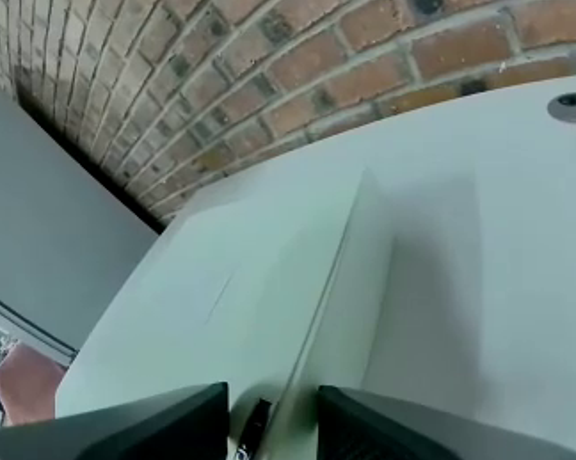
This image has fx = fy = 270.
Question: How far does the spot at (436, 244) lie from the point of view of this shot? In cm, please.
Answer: 17.1cm.

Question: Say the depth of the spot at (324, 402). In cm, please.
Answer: 9.0cm.

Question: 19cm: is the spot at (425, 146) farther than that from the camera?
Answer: Yes.

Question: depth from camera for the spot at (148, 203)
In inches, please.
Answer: 36.7in.

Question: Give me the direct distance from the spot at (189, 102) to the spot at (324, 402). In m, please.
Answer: 0.533m.

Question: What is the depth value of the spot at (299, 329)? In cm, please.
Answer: 10.6cm.

